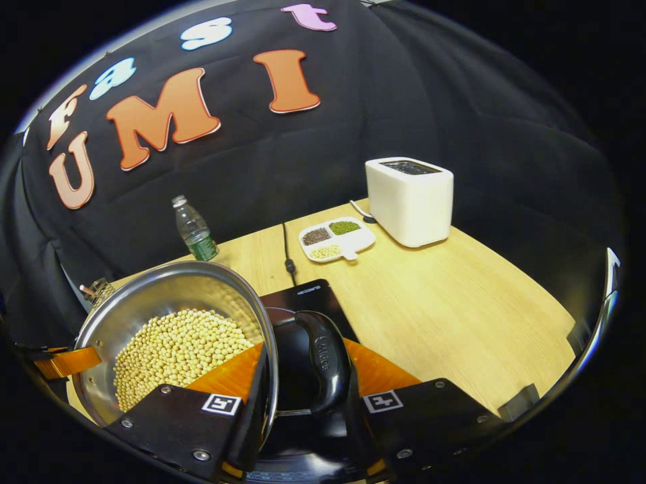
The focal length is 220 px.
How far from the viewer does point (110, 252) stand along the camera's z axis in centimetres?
57.1

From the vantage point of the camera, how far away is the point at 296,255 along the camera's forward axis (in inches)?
18.58

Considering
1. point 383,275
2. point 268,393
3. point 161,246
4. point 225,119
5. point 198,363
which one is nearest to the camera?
point 268,393

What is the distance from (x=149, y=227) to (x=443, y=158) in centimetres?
110.9

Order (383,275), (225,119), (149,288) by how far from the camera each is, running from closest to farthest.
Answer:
(149,288) → (383,275) → (225,119)

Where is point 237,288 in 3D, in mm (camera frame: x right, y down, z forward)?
(-65, 40, 159)

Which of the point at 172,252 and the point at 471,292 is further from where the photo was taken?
the point at 172,252

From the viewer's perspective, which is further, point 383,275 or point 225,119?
point 225,119

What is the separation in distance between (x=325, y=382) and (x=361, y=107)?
2.504ft

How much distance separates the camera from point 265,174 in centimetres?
63.4

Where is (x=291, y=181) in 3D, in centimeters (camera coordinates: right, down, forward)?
(-9.5, -21.7, 66.9)

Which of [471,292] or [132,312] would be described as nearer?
[132,312]

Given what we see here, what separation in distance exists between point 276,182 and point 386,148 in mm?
392

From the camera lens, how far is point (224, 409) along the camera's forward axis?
0.164 feet

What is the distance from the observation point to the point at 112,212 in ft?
1.708

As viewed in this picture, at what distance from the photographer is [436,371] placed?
18.2 centimetres

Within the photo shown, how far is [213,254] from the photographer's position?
1.469 feet

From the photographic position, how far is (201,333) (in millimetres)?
175

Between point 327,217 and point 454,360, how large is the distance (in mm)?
509

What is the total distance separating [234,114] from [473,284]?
2.366 ft

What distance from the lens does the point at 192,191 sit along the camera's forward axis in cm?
59.4

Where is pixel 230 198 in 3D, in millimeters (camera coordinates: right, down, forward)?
(-286, -162, 645)

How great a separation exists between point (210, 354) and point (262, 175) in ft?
1.961
